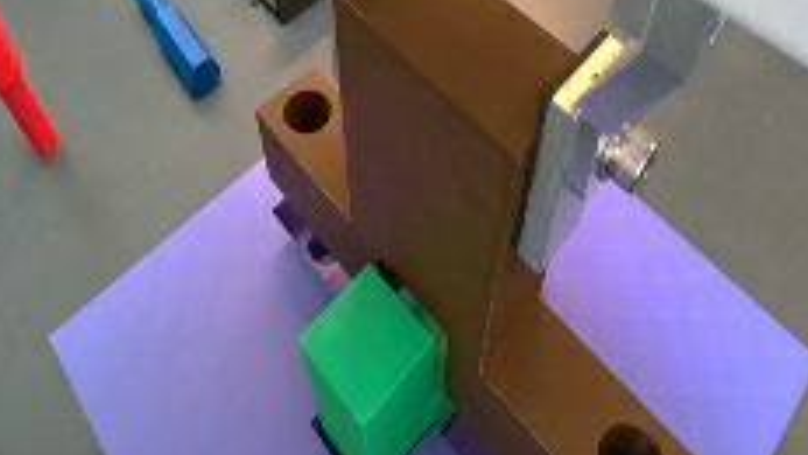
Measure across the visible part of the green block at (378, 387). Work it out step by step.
Actual size ~ 5.4 cm
Edges: (313, 322), (422, 431)
Apparent size = sqrt((422 - 313)**2 + (431 - 322)**2) = 154 px
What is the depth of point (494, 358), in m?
0.18
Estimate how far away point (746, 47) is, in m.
0.39
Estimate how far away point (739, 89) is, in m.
0.37
